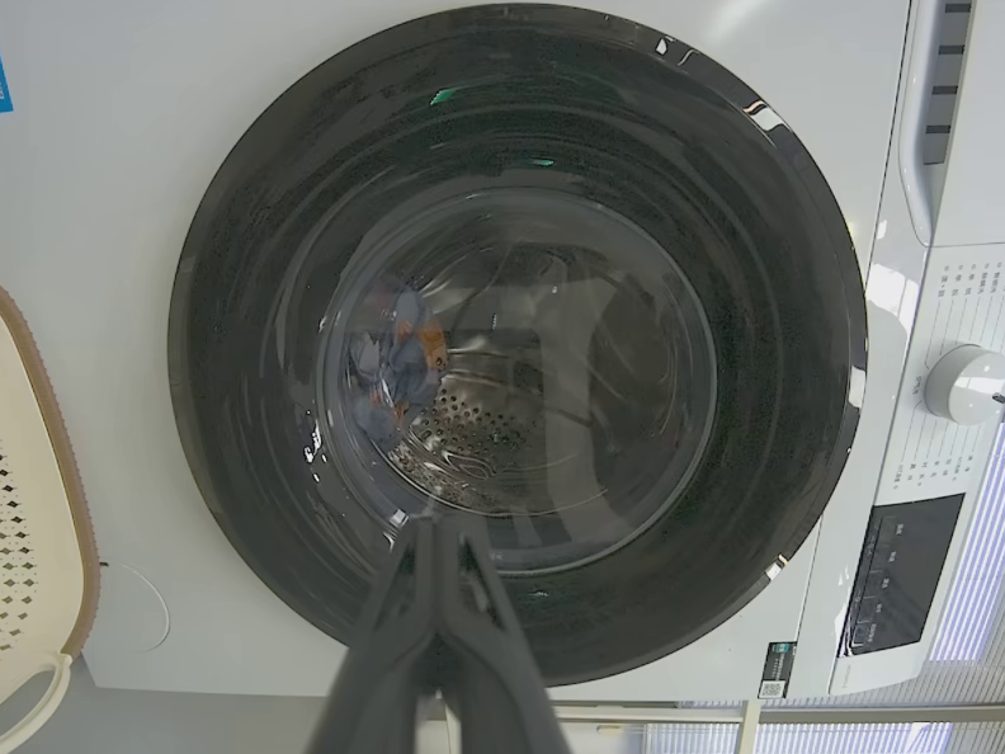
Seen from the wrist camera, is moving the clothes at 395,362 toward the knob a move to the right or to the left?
right
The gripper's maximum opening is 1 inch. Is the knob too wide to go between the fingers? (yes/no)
yes
